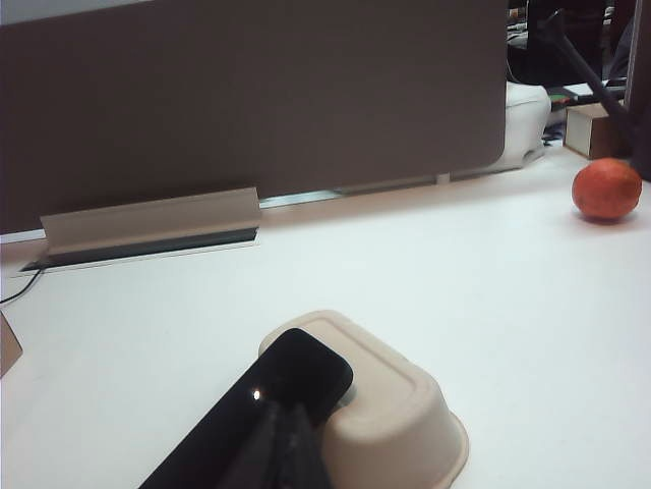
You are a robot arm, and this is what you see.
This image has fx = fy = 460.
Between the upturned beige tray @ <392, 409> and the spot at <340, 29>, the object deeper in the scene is the spot at <340, 29>.
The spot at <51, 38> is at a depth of 0.692 m.
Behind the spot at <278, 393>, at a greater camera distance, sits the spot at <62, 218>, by 0.480 m.
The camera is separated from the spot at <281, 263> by 0.638 m.
